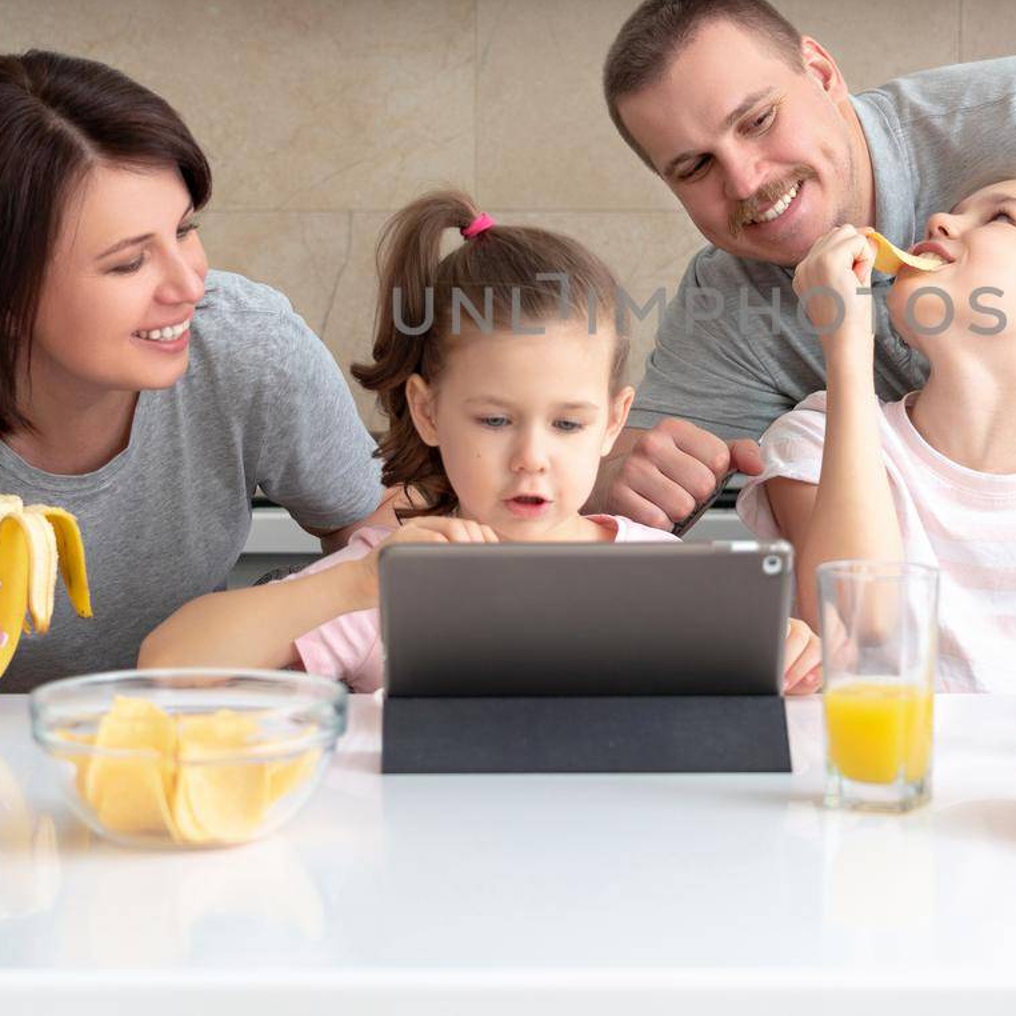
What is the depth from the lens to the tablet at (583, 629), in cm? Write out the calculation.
Opposite edges: (379, 618), (790, 618)
Real size parallel to the image plane: about 23.1 cm
Size in pixels = 790 - 379 = 411 px
Focal length: about 1950 px
Distance = focal length * real size / size in pixels = 1950 * 23.1 / 411 = 109.6 cm
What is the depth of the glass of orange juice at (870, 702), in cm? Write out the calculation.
Opposite edges: (877, 562), (877, 809)
Real size parallel to the image plane: about 12.8 cm
Size in pixels = 809 - 562 = 247 px
Distance = focal length * real size / size in pixels = 1950 * 12.8 / 247 = 101.1 cm
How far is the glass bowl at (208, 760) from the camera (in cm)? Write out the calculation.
Opposite edges: (30, 726), (346, 726)
Real size parallel to the image plane: about 15.2 cm
Size in pixels = 346 - 30 = 316 px
Distance = focal length * real size / size in pixels = 1950 * 15.2 / 316 = 93.8 cm
